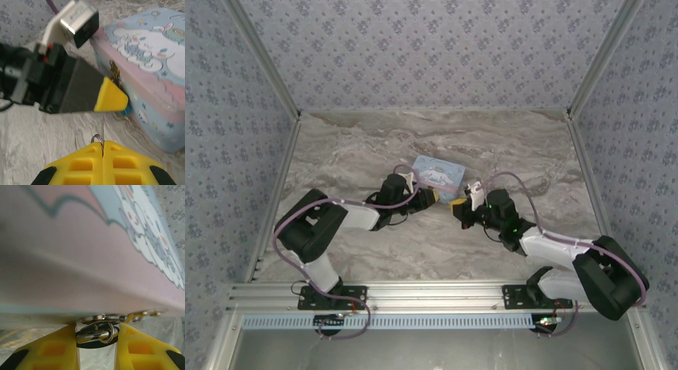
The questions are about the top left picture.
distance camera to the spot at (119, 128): 22 cm
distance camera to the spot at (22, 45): 65 cm
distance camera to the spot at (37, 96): 15 cm
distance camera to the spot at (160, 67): 13 cm
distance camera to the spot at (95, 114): 25 cm
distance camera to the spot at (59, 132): 26 cm
